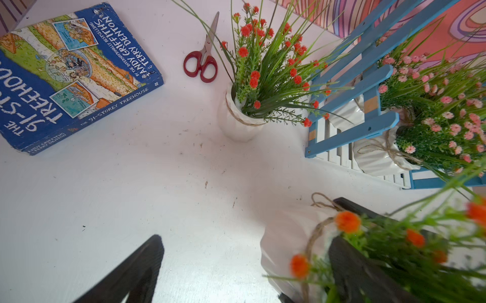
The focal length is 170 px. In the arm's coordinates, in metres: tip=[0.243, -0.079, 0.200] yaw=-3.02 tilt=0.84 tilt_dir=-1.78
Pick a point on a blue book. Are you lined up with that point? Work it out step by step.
Blue book: at (76, 67)
Where the gripper would land if lowered straight down: (202, 220)
Error right in the picture ~ -0.192 m
Error up in the picture ~ 0.197 m
Picture right, in the arm's axes = (cos(yaw), sin(yaw)) = (cos(-3.02), sin(-3.02)) = (-0.993, -0.121)
Picture up, in the arm's axes = (-sin(yaw), cos(yaw)) = (0.121, -0.993)
Move = error right * picture right + error up * picture up = -0.192 * (-0.993, -0.121) + 0.197 * (0.121, -0.993) = (0.214, -0.172) m
Target = tip + move = (0.243, -0.079) + (0.214, -0.172) = (0.457, -0.251) m
Length of the move = sqrt(0.214**2 + (-0.172)**2) = 0.275 m
Lined up (within 0.02 m)? 0.275 >= 0.02, so no
